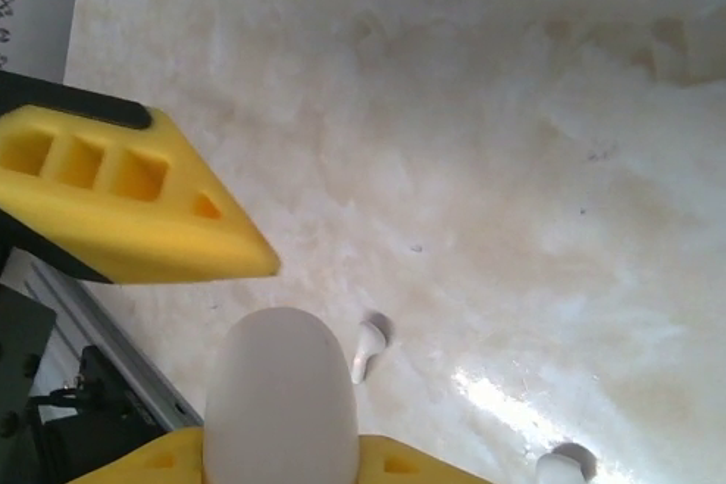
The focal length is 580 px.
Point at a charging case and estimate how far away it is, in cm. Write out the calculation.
Location: (278, 449)
Edge pixels: (203, 451), (359, 451)
Size in pixels = 359 - 203 = 156 px
Physical size ≈ 2.0 cm
Depth = focal length * physical size / size in pixels = 580 * 2.0 / 156 = 7.4 cm
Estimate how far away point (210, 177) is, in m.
0.11
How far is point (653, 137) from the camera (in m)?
0.19
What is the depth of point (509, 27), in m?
0.23
